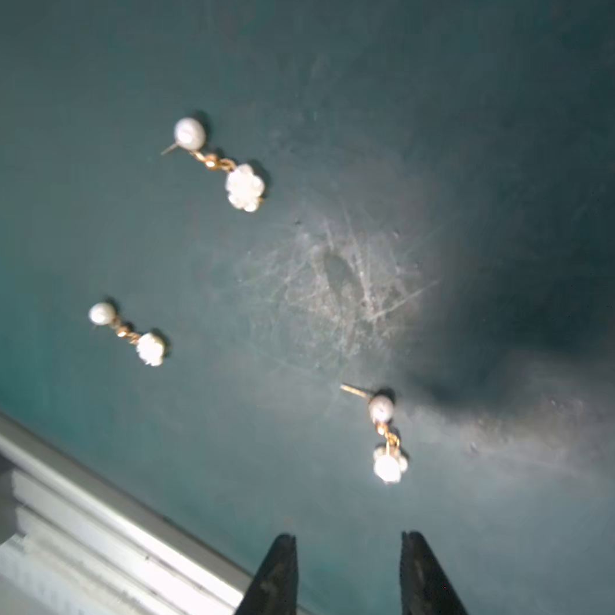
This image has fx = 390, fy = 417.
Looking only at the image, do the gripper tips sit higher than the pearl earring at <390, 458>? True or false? false
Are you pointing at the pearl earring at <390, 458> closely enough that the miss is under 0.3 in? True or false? false
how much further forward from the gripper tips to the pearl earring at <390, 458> 39 mm
